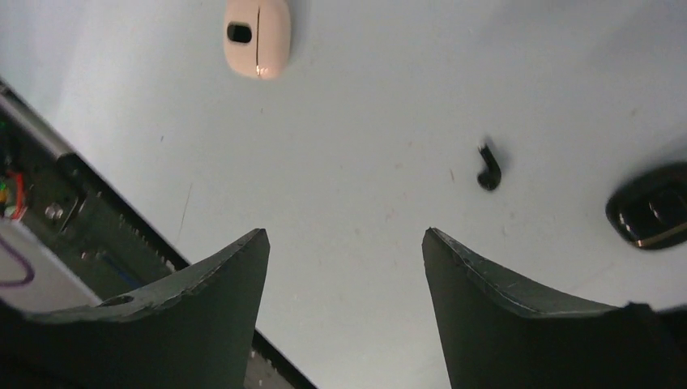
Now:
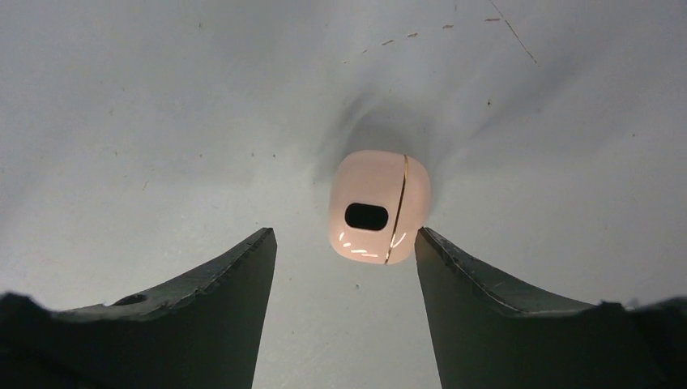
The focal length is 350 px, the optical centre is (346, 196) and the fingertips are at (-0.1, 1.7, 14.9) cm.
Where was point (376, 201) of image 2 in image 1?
[243, 21]
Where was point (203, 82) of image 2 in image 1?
out of view
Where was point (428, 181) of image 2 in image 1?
[287, 8]
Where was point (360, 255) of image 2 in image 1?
[241, 68]
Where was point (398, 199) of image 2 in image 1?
[256, 16]
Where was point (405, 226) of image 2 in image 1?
[264, 41]
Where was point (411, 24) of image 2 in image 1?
out of view
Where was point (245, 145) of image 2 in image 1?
out of view
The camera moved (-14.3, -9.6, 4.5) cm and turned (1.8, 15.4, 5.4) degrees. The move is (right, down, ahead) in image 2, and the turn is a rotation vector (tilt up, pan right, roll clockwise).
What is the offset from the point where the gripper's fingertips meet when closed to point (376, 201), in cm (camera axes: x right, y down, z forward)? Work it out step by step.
Match in image 1: (243, 21)
Lens distortion: small
With the camera's turn undone = (243, 21) rotated by (-1.8, -15.4, -5.4) degrees = (113, 29)
Shift in x = 113 - 376 = -263 px
Pixels from centre = 113 - 346 = -233 px
Depth = (focal length * move right - pixels from centre * move ahead) / shift = (350 * (-14.3) - (-233) * 4.5) / (-263) = (-5005 - (-1048.5)) / (-263) = -3956.5 / (-263) = 15.0 cm
Right of the camera = (x - centre x) * depth / focal length = (376 - 346) * 15.0 / 350 = 1.3 cm
Down from the camera = (y - centre y) * depth / focal length = (201 - 196) * 15.0 / 350 = 0.2 cm
From the fingertips = (right, down, depth) - fingertips = (1.3, 0.2, 15.0) - (-0.1, 1.7, 14.9) = (1.4, -1.5, 0.1) cm
If I closed now, would that point be between the fingertips? maybe
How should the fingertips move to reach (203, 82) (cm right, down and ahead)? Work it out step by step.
Match in image 1: out of view, so can't triangulate
Depth by eye ≈ 15.4 cm
Right of the camera = (x - centre x) * depth / focal length = (203 - 346) * 15.4 / 350 = -6.3 cm
Down from the camera = (y - centre y) * depth / focal length = (82 - 196) * 15.4 / 350 = -5.0 cm
From the fingertips = (right, down, depth) - fingertips = (-6.3, -5.0, 15.4) - (-0.1, 1.7, 14.9) = (-6.2, -6.7, 0.5) cm
If I closed now, would that point be between the fingertips? no
